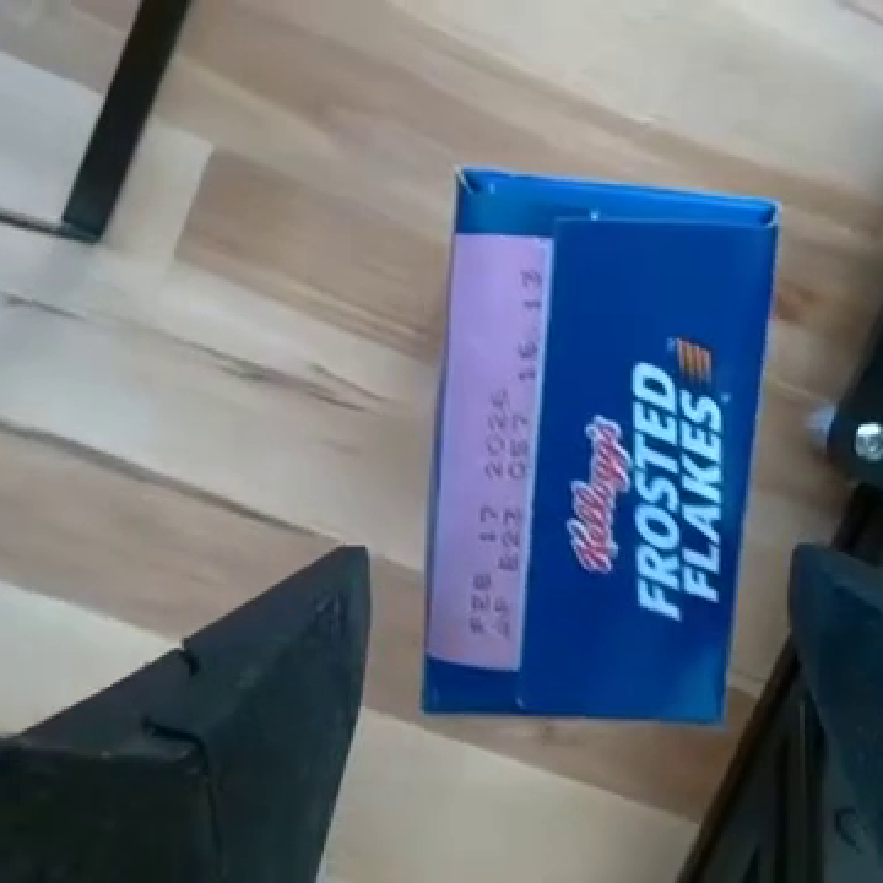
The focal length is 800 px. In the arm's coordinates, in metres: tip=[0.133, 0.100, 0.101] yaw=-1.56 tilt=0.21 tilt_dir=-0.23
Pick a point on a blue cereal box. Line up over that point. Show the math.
Blue cereal box: pixel (607, 540)
Where the gripper would land: (595, 579)
Gap right in the picture ≈ 0.000 m
Gap up in the picture ≈ 0.008 m
Picture right, in the arm's axes = (cos(yaw), sin(yaw)) = (cos(-1.56), sin(-1.56)) = (0.011, -1.000)
Picture up, in the arm's axes = (-sin(yaw), cos(yaw)) = (1.000, 0.011)
Move = gap right * picture right + gap up * picture up = 0.000 * (0.011, -1.000) + 0.008 * (1.000, 0.011) = (0.008, 0.000) m
Goal = tip + move = (0.133, 0.100) + (0.008, 0.000) = (0.141, 0.100) m
Length of the move = sqrt(0.008^2 + 0.000^2) = 0.008 m
Lined up already (within 0.02 m)? 0.008 < 0.02, so yes
